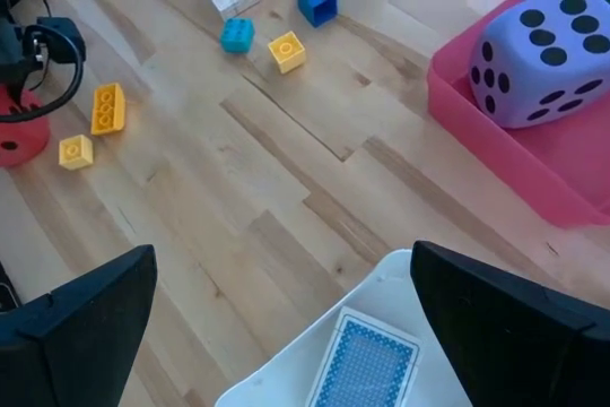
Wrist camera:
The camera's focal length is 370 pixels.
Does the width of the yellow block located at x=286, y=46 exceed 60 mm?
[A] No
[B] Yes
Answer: [A]
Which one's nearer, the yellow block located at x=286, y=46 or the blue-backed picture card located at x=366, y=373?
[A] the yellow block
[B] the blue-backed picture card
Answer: [B]
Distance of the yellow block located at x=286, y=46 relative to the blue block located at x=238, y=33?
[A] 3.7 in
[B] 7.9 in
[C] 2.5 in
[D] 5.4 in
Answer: [C]
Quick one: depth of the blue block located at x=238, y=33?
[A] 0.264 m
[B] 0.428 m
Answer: [B]
